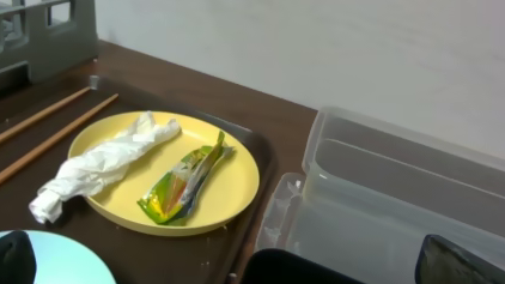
Operator: If the plate @ (x=227, y=193) were pushed to the light blue bowl @ (x=73, y=272), would it move closer to the viewer or farther from the viewer?
(A) closer
(B) farther
Robot: A
Operator: Is the light blue bowl @ (x=73, y=272) positioned to the right of the end effector?
(A) Yes
(B) No
Robot: B
Operator: Pretend the robot grabs the light blue bowl @ (x=73, y=272) and brings it to the plate @ (x=227, y=193). Does the gripper carry it left or right in the frame?
(A) right
(B) left
Robot: A
Operator: Compared to the plate @ (x=227, y=193), is the light blue bowl @ (x=73, y=272) down or up on screen?
(A) up
(B) down
Robot: B
